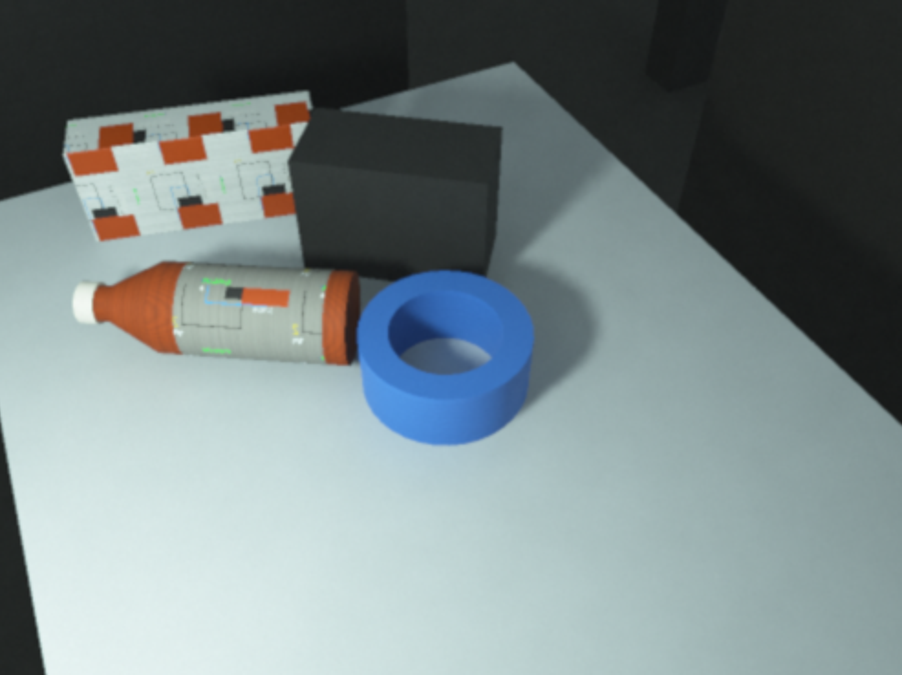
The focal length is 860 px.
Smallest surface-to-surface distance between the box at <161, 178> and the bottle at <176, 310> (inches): 3.6 inches
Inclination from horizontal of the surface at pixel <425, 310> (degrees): 90 degrees
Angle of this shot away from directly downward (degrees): 43 degrees
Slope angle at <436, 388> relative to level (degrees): 1 degree
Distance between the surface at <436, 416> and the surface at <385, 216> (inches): 6.4 inches
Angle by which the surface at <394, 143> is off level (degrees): 0 degrees
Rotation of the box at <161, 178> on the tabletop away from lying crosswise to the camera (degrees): 13 degrees
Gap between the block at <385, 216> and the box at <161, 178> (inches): 0.3 inches
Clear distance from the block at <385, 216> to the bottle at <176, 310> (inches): 1.7 inches
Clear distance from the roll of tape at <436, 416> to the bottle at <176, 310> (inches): 0.3 inches
